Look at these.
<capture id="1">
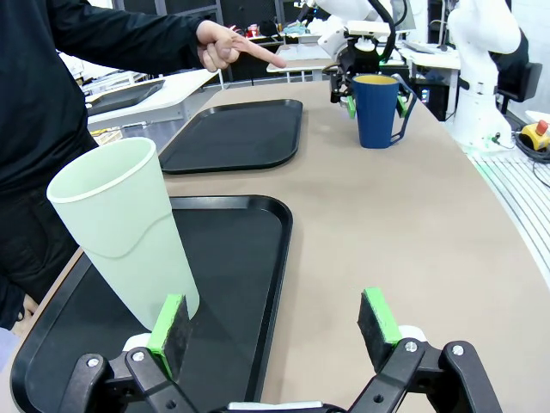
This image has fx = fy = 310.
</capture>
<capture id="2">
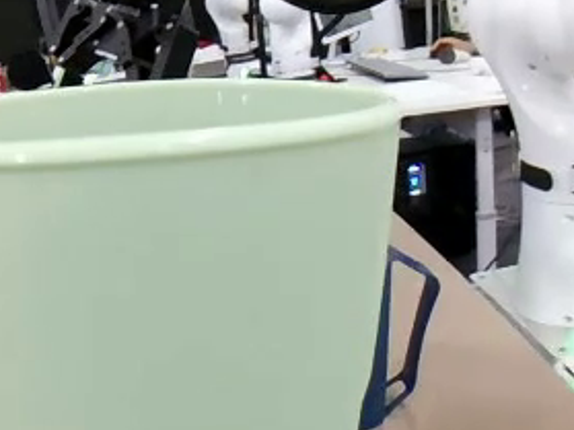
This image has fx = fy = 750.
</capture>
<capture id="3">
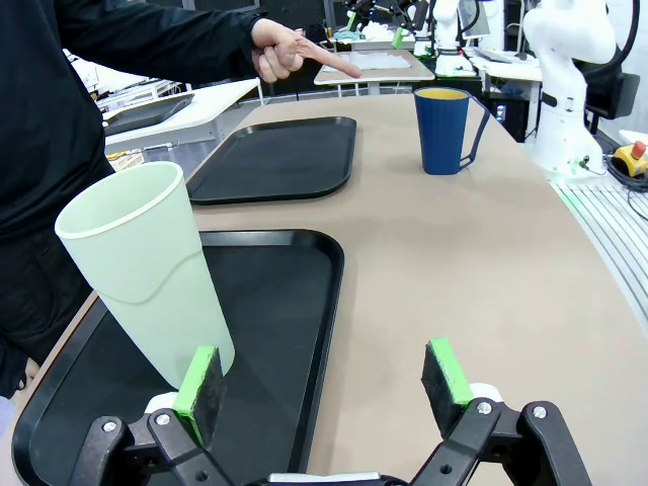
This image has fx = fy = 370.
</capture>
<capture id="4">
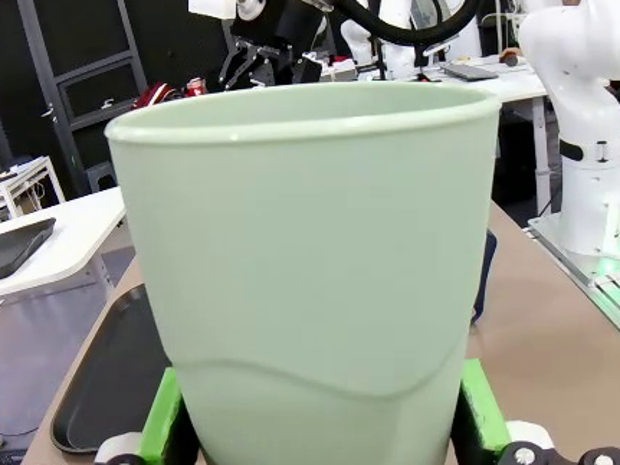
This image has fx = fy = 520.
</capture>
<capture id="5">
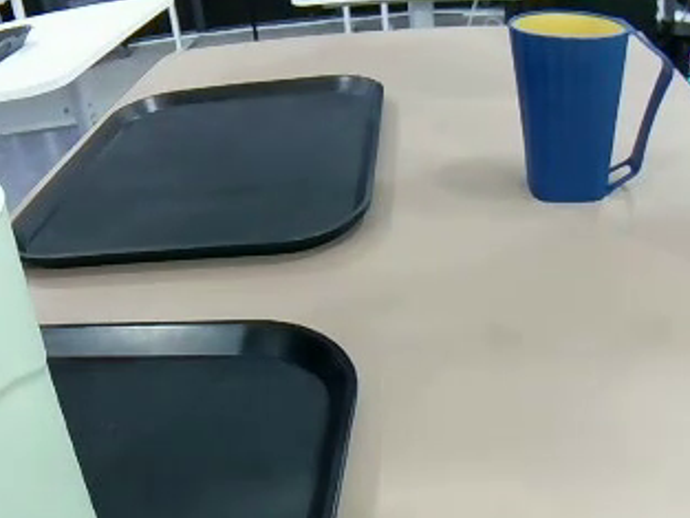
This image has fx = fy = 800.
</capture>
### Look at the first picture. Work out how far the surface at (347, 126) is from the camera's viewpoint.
60.3cm

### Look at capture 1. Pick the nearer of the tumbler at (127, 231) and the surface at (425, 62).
the tumbler at (127, 231)

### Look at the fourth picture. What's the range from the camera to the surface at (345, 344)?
8.3cm

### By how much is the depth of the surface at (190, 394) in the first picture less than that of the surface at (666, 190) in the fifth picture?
32.5cm

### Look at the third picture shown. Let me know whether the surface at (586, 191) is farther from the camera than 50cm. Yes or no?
yes

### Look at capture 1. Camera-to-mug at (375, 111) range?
46.5cm

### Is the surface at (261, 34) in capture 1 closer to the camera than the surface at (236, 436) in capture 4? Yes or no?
no

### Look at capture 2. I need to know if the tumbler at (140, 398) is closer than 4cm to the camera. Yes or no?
no

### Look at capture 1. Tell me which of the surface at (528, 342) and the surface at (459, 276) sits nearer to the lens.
the surface at (528, 342)

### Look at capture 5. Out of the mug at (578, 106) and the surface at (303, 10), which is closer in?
the mug at (578, 106)

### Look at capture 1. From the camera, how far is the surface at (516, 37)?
50.7cm

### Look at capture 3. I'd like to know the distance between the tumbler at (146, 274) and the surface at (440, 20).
191.9cm

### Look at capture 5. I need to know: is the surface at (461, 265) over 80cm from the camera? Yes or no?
no

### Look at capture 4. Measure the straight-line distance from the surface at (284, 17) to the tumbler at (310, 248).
52.0cm

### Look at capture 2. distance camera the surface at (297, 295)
8.0cm

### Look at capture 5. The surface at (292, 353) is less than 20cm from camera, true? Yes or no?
no

